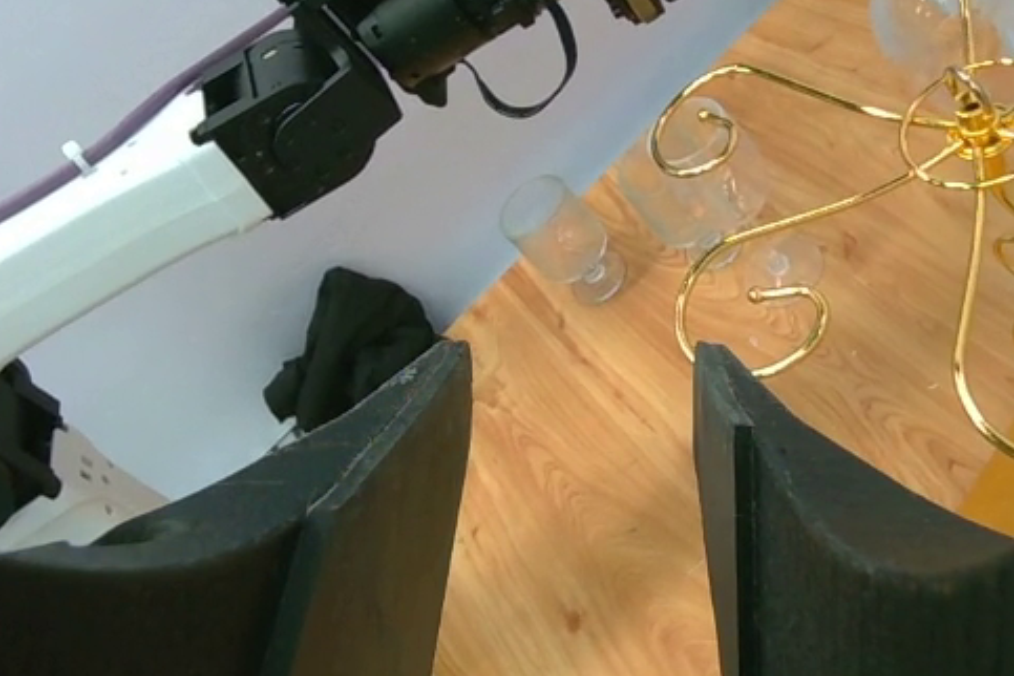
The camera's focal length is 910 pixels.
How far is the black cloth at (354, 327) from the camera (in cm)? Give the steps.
Actual size ~ 16.2 cm
Endpoints: (265, 395), (404, 291)
Size in the image = sqrt((404 - 265)**2 + (395 - 291)**2) = 174 px
Depth = focal length * actual size / size in the image = 910 * 16.2 / 174 = 84.7 cm
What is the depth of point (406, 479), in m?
0.100
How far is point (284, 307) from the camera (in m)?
0.873
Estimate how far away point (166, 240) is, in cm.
41.5
